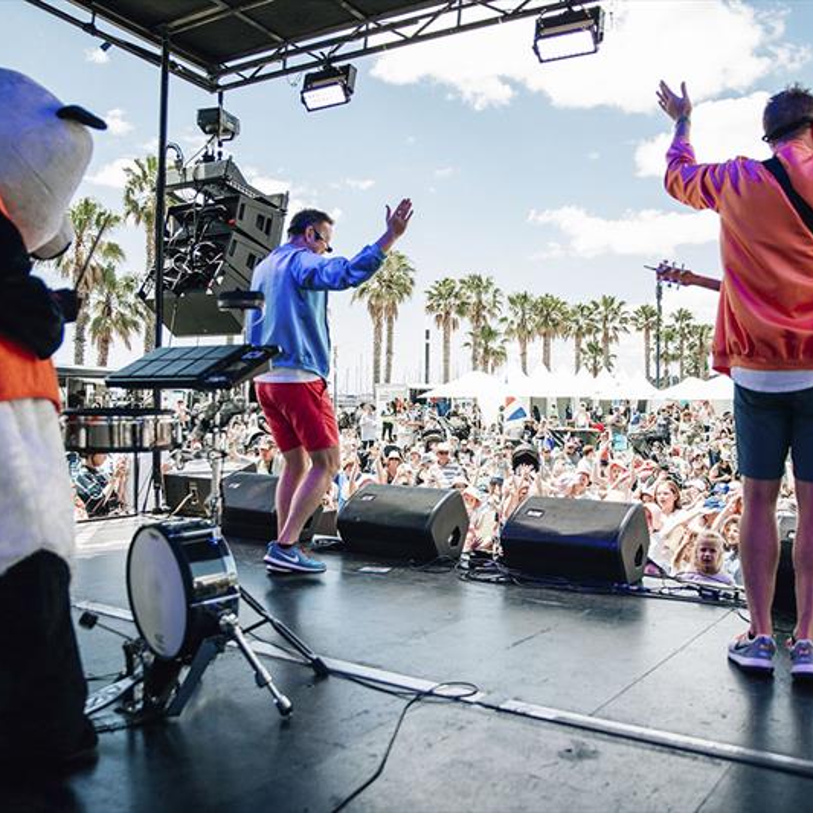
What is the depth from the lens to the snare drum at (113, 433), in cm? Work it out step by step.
Edge pixels: (63, 430), (176, 430)
Real size parallel to the image plane ≈ 34.7 cm
Size in the image = 176 - 63 = 113 px
Focal length ≈ 800 px
Distance from the camera = focal length × real size / size in the image = 800 × 34.7 / 113 = 245.7 cm
